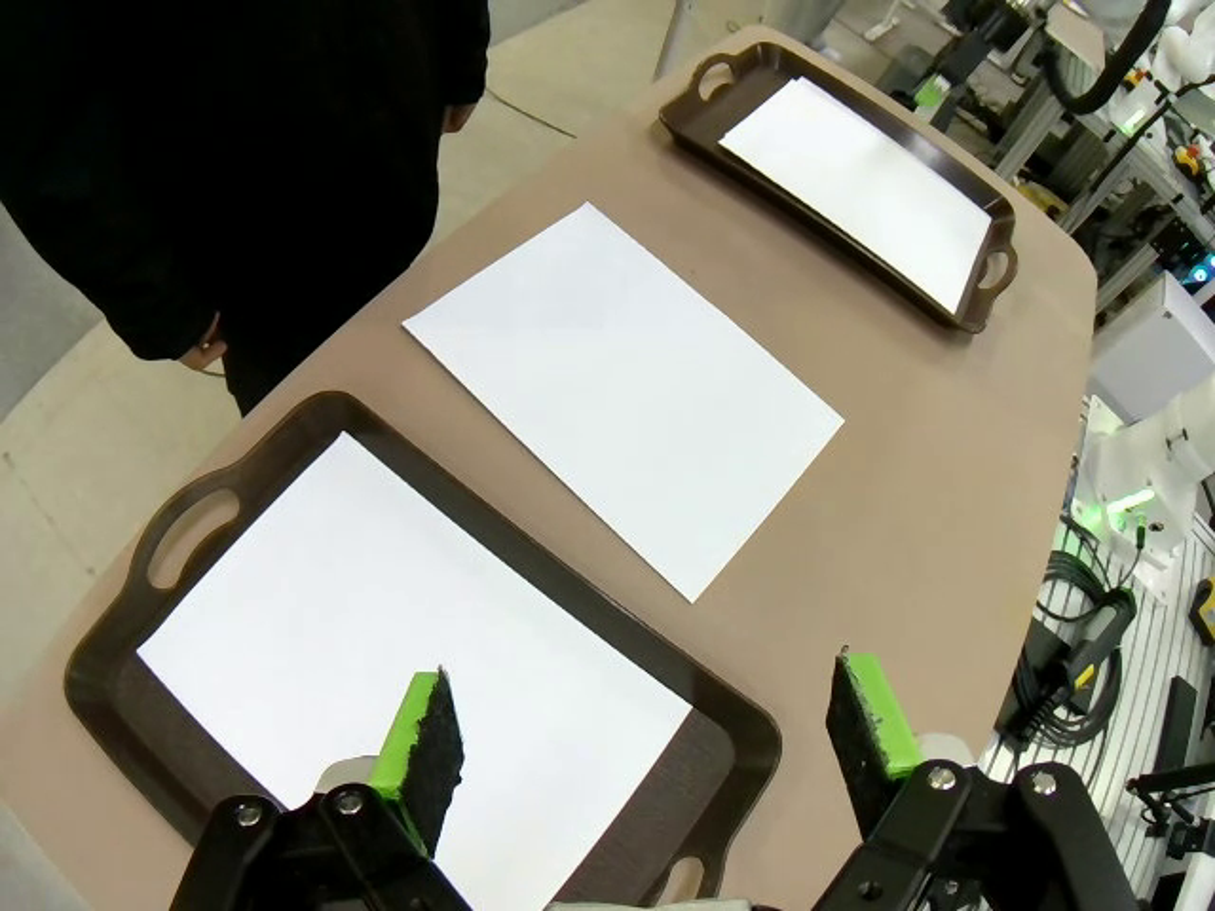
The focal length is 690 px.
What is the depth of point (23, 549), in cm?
111.0
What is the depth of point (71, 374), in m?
1.282
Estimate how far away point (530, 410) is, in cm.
48.6
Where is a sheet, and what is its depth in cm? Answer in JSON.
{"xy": [803, 137], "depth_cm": 69.1}
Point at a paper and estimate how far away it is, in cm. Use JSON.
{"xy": [680, 431], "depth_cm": 50.7}
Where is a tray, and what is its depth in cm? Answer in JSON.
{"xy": [697, 122], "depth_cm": 65.8}
